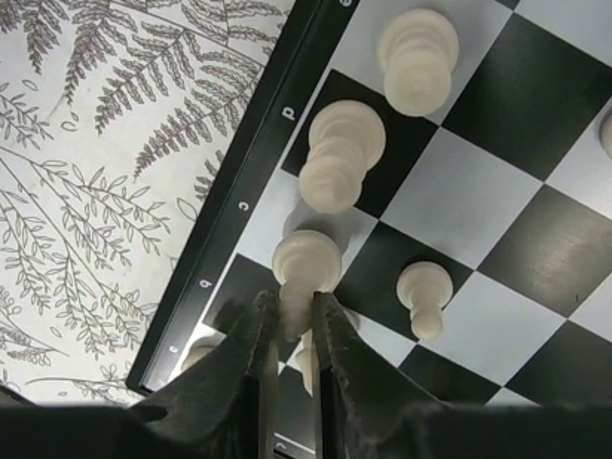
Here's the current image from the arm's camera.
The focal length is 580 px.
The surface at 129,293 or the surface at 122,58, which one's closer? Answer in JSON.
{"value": "surface at 122,58"}
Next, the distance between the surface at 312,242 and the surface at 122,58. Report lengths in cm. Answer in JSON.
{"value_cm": 8.0}
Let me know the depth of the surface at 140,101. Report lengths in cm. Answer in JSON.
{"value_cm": 17.9}
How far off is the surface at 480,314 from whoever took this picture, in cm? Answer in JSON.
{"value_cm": 17.5}
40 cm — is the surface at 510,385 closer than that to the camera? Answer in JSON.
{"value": true}
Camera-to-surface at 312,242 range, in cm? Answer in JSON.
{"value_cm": 16.2}
